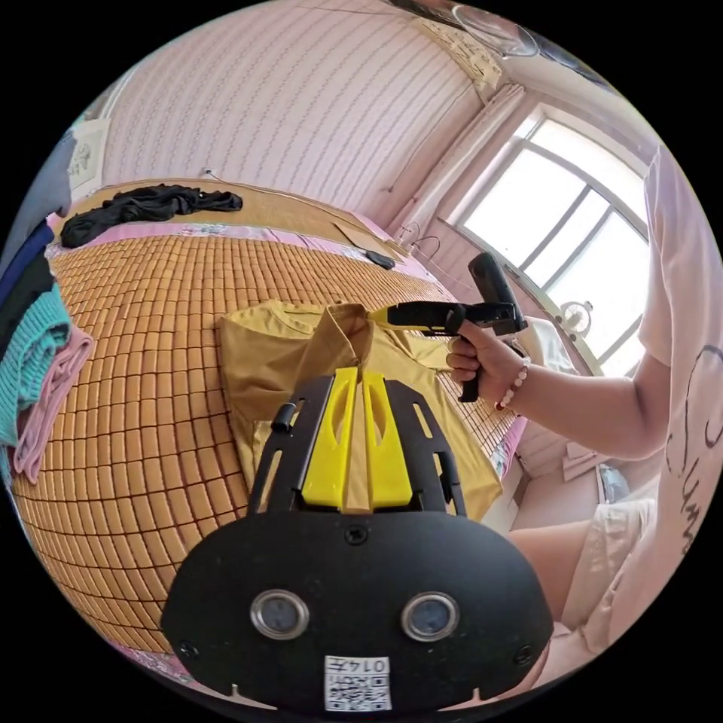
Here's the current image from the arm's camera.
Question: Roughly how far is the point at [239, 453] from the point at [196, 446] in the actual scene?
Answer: 0.056 metres

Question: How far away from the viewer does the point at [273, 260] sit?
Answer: 0.527 metres

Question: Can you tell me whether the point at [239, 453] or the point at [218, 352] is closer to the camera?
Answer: The point at [239, 453]

